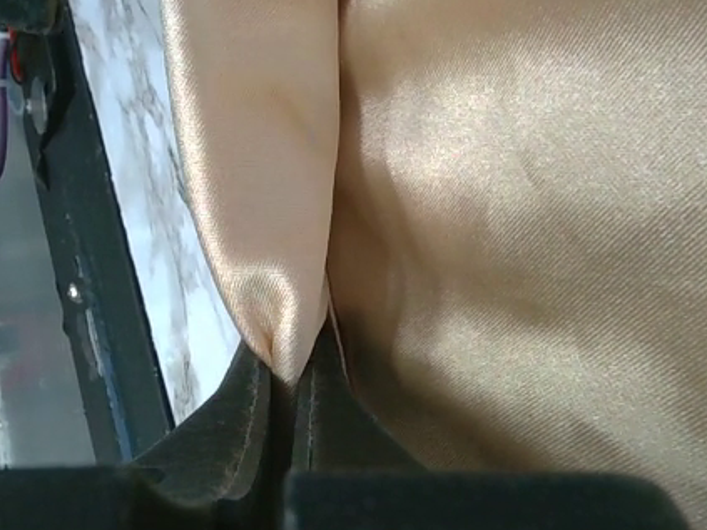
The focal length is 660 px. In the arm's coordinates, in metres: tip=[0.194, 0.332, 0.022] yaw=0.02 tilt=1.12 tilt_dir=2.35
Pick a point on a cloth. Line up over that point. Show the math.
Cloth: pixel (515, 111)
Where the gripper would land: (334, 343)
Gap right in the image ≈ 0.052 m
Gap up in the image ≈ 0.050 m
Image right, in the arm's axes = (cos(yaw), sin(yaw)) = (cos(0.02), sin(0.02)) = (1.000, 0.020)
Image up, in the arm's axes = (-sin(yaw), cos(yaw)) = (-0.020, 1.000)
Move = gap right × image right + gap up × image up = 0.052 × (1.000, 0.020) + 0.050 × (-0.020, 1.000) = (0.051, 0.051) m
New position = tip + move = (0.194, 0.332) + (0.051, 0.051) = (0.245, 0.383) m
Distance to move = √(0.051² + 0.051²) = 0.072 m
Lined up already (within 0.02 m)? 0.072 ≥ 0.02, so no
